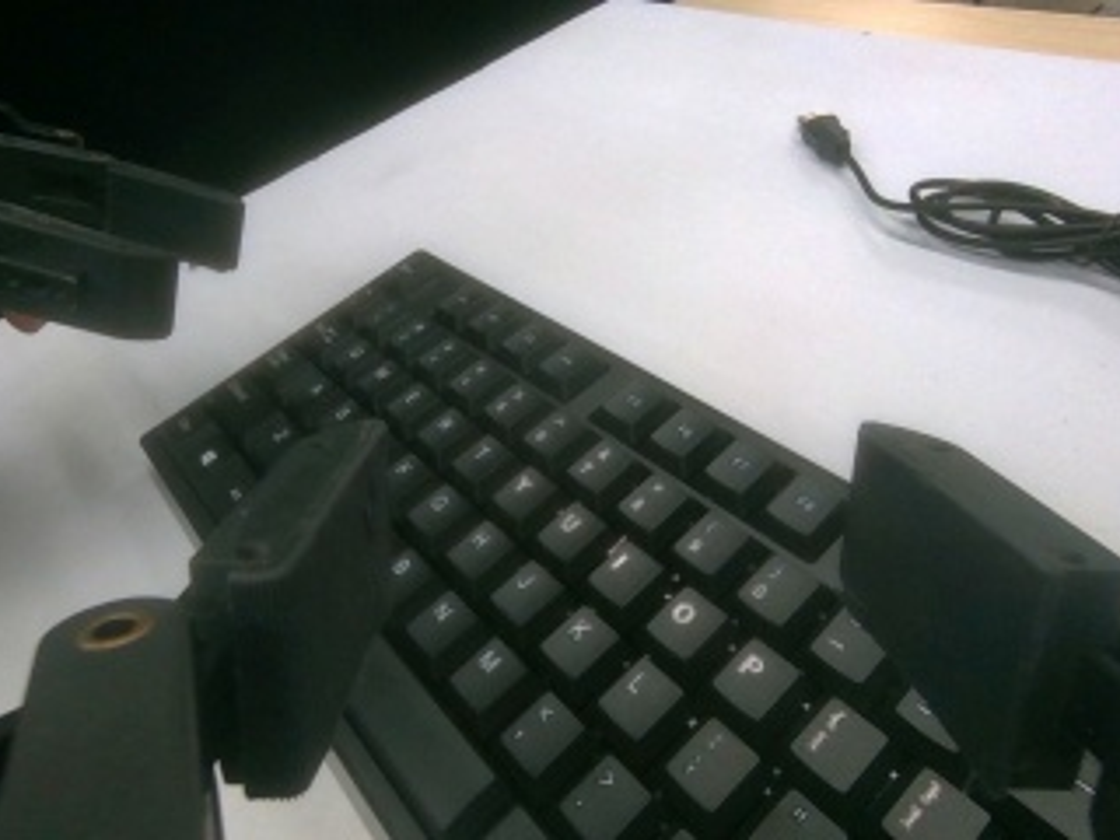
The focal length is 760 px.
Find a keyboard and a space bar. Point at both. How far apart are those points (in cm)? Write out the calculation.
Keyboard: at (628, 684), depth: about 15.7 cm
Space bar: at (442, 778), depth: about 15.4 cm
Gap in the image plane: about 4.2 cm
Depth gap = 15.7 - 15.4 = 0.3 cm
Distance = sqrt(gap in the image plane^2 + depth gap^2) = sqrt(4.2^2 + 0.3^2) = 4.2 cm
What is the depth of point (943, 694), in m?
0.083
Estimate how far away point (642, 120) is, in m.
0.387
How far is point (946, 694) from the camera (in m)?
0.082
